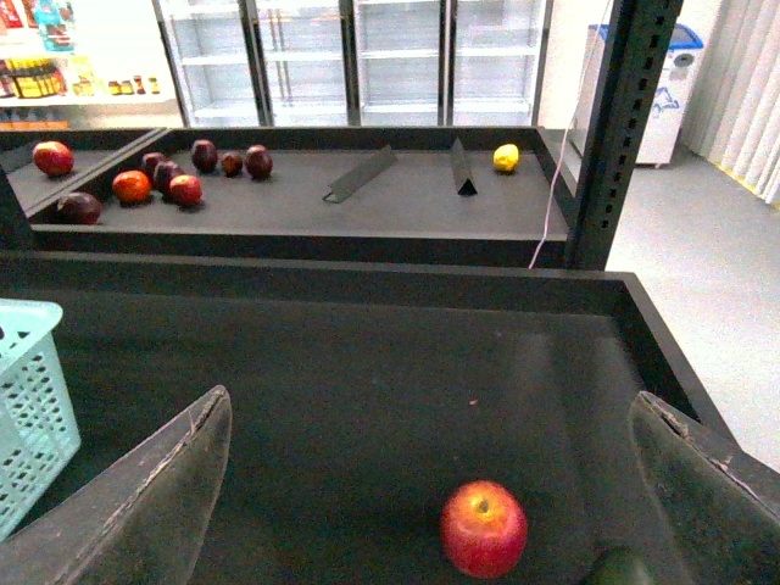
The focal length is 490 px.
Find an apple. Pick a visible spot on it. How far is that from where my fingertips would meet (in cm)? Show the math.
Where the fingertips would meet: at (428, 407), depth ≈ 10.0 cm
Apple: at (484, 528), depth ≈ 42.6 cm
Forward = object depth - fingertip depth = 42.6 - 10.0 = 32.6 cm
Right of the fingertips ≈ 7.5 cm
Down from the fingertips ≈ 18.1 cm
Straight-line distance = √(forward² + right² + down²) = √(32.6² + 7.5² + 18.1²) = 38.0 cm
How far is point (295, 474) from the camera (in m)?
0.552
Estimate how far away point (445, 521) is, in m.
0.451
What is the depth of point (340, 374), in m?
0.685
